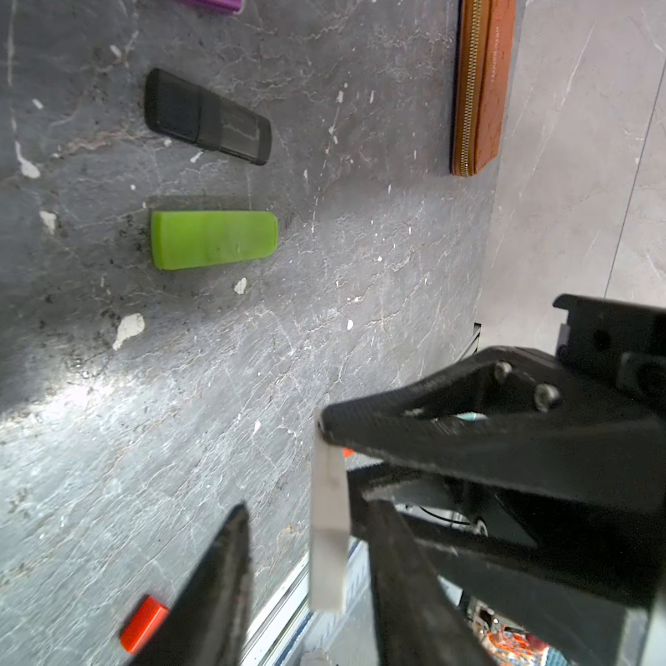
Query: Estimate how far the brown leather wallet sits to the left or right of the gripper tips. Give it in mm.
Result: right: 144
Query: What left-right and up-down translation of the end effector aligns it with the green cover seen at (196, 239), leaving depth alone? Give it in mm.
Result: left: 40; up: 52
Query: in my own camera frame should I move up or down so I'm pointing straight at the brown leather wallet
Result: up
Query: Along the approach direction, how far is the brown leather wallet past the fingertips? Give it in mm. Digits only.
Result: 316
